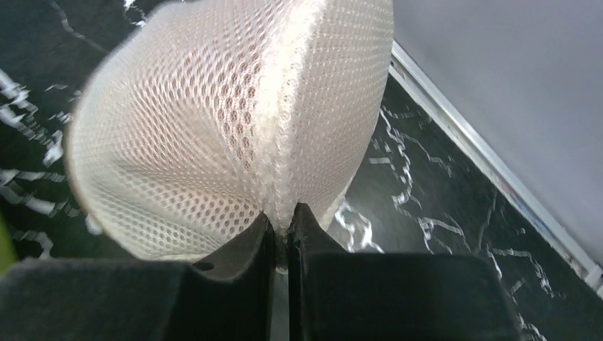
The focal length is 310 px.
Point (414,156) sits 25.8cm from the camera.
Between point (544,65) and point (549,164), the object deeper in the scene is point (549,164).
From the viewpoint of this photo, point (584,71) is 19.3cm away.
